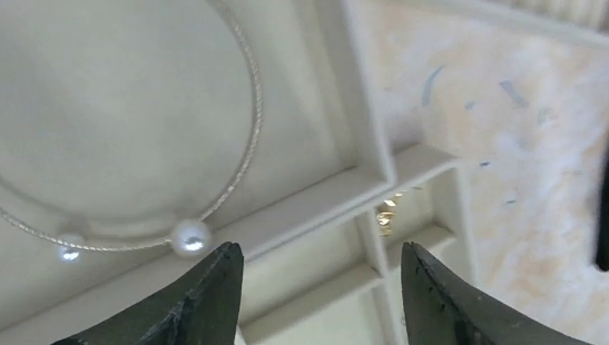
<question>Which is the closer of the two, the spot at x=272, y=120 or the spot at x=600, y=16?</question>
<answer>spot at x=272, y=120</answer>
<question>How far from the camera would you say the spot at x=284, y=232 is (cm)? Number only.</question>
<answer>19</answer>
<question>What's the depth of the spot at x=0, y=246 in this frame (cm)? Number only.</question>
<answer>18</answer>
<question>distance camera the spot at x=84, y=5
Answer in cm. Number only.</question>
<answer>16</answer>
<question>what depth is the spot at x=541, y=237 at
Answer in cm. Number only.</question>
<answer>29</answer>
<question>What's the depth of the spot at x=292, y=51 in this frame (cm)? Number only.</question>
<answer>20</answer>
